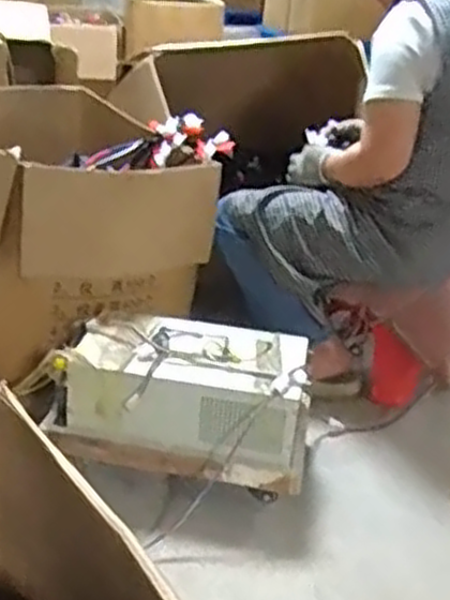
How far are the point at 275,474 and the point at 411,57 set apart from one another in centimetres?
79.1

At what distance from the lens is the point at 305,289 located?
1.691m

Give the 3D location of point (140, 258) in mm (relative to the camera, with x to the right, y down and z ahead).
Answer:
(-166, -81, 1595)

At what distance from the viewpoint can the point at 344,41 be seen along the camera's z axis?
2.227 metres

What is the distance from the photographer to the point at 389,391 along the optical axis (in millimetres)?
1731

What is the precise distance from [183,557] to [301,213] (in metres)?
0.738

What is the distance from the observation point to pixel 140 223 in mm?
1559

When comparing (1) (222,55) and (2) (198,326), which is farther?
(1) (222,55)

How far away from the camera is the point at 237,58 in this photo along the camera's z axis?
2.293 meters

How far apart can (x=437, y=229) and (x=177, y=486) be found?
28.53 inches

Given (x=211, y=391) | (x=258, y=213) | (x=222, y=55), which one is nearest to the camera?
(x=211, y=391)

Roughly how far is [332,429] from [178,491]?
36.7cm

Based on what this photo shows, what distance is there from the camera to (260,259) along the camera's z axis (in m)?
1.657

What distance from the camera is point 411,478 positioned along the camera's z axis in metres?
1.570

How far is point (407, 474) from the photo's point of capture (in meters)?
1.587

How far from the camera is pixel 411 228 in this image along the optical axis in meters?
1.670

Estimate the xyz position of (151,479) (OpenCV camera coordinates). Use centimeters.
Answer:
(-13.3, 32.3, 146.0)

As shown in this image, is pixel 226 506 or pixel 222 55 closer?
pixel 226 506

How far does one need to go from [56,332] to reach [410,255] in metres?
0.732

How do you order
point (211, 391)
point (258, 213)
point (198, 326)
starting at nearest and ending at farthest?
point (211, 391), point (198, 326), point (258, 213)

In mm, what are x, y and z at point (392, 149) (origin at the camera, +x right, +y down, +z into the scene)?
(320, -290, 1600)

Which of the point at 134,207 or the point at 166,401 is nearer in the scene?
the point at 166,401

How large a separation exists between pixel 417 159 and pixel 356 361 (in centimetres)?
43.6
